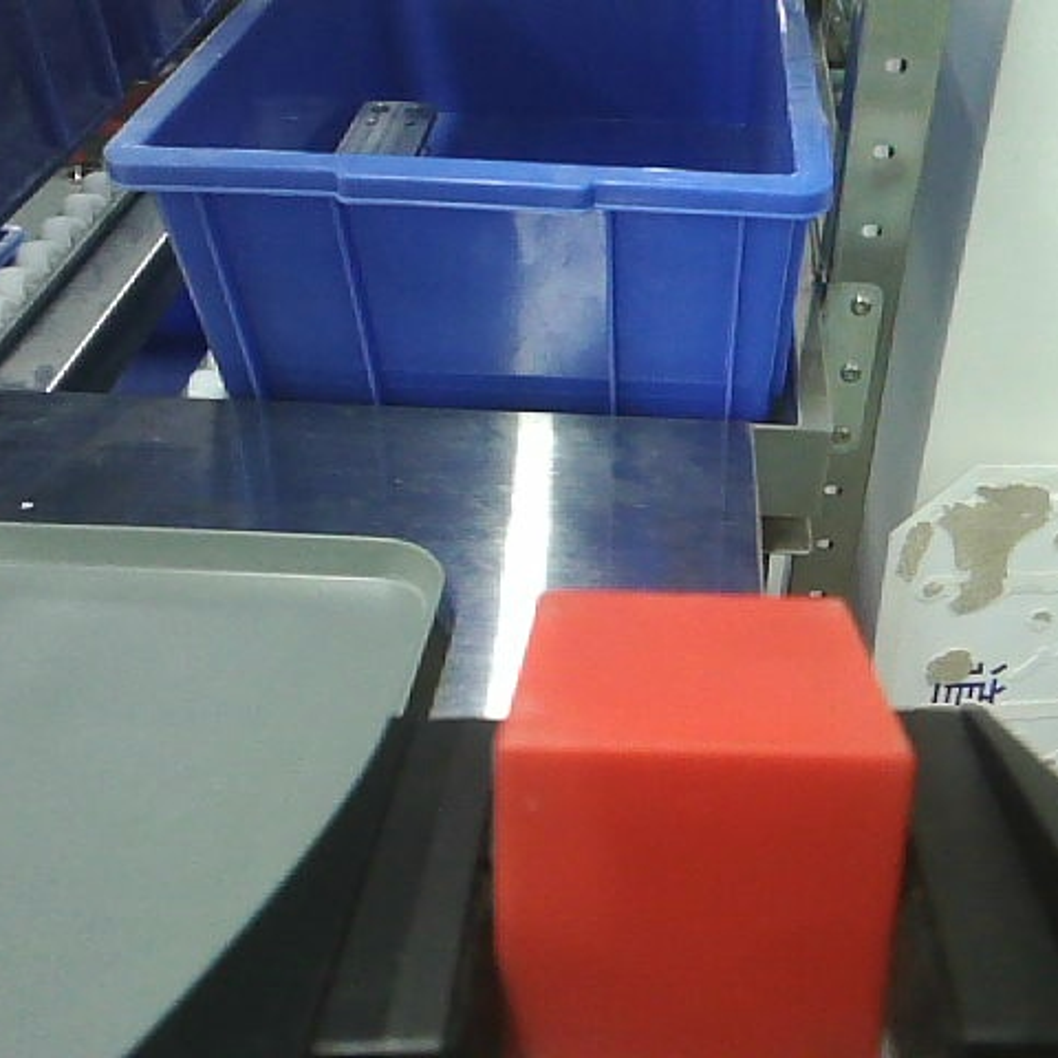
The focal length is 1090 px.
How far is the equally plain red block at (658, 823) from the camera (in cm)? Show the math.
Actual span ≈ 3.1 cm
Opposite edges: (494, 823), (907, 823)
Span in pixels = 907 − 494 = 413 px
Depth = focal length × actual span ÷ span in pixels = 1090 × 3.1 ÷ 413 = 8.2 cm
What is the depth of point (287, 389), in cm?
61.2
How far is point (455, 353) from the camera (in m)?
0.594
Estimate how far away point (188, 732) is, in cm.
40.3
